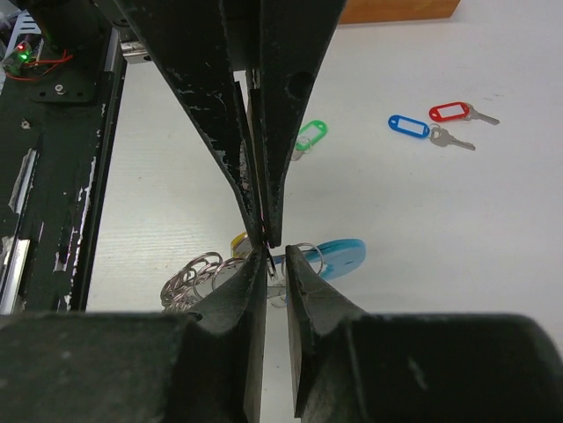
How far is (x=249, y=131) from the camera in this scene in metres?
0.112

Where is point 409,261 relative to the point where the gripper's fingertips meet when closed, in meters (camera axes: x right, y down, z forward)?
(0.129, 0.031, 0.190)

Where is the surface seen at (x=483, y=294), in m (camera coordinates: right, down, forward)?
(0.196, 0.080, 0.331)

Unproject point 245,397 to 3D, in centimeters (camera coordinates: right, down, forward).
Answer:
(-0.7, 3.8, 7.0)

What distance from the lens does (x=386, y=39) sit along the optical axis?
0.448m

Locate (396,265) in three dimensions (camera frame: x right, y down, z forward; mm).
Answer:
(113, 52, 337)

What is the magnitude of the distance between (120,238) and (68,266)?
5.2 centimetres

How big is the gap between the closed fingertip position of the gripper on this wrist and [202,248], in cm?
19.8

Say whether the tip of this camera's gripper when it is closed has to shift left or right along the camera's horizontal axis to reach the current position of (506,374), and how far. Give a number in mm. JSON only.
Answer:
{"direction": "right", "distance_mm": 23}

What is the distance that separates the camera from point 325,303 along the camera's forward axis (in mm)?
85

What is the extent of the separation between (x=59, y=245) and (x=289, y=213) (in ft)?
0.731

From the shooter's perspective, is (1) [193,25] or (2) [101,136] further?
(2) [101,136]

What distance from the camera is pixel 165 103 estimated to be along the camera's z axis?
0.391 metres

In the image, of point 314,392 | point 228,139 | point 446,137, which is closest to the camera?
point 314,392

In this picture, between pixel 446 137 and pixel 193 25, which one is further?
pixel 446 137

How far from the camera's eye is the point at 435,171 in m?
0.379

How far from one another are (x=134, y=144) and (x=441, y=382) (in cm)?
39.1

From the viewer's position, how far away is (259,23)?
0.254 feet

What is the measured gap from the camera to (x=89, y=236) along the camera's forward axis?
1.079ft

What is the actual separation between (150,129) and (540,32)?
535 millimetres

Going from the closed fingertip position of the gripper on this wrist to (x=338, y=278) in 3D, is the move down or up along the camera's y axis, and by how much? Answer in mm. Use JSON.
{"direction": "down", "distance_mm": 45}

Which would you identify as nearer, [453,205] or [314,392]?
[314,392]

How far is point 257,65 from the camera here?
9.1 cm

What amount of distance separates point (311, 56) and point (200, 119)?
3.5 centimetres

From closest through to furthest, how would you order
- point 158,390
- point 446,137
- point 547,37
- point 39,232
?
1. point 158,390
2. point 39,232
3. point 446,137
4. point 547,37

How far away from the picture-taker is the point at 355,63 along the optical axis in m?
0.430

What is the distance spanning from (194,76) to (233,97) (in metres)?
0.012
